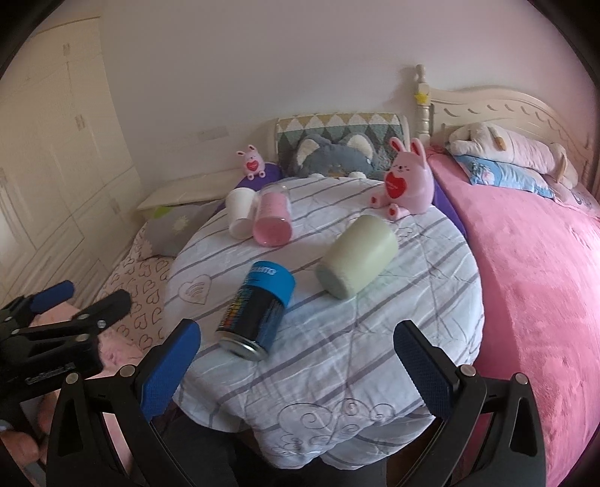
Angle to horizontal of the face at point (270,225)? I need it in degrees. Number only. 84
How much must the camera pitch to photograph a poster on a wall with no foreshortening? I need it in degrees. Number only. 38
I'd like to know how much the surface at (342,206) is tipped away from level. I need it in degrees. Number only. 0
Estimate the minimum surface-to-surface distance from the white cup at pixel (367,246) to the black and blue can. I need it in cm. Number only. 2.9
